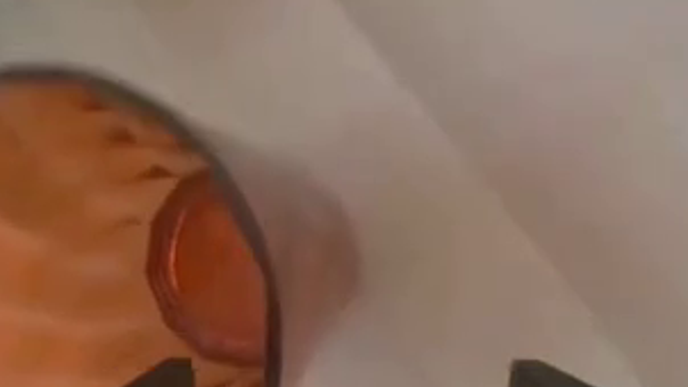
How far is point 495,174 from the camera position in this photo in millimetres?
214

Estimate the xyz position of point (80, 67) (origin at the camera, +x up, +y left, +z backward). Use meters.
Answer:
(0.042, 0.087, -0.246)

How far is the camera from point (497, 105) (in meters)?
0.214

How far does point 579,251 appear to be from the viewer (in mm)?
208

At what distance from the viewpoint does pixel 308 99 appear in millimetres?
227

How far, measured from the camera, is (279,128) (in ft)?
0.751

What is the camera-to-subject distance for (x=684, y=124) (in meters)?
0.202

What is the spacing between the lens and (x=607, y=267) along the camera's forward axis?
8.11 inches

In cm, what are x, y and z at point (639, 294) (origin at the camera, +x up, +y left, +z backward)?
(-2.8, -8.0, -20.4)

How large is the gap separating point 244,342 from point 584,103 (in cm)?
11.9

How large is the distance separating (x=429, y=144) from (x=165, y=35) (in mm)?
91

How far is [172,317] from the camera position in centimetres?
22.2

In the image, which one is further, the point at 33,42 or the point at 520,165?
the point at 33,42

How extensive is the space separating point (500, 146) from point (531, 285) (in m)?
0.040

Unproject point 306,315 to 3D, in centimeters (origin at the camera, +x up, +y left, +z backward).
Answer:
(-3.8, 1.2, -22.6)

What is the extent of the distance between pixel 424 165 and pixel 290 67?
0.165 feet

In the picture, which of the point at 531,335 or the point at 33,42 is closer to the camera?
the point at 531,335

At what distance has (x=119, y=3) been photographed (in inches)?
9.54

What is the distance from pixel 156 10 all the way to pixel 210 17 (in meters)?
0.019
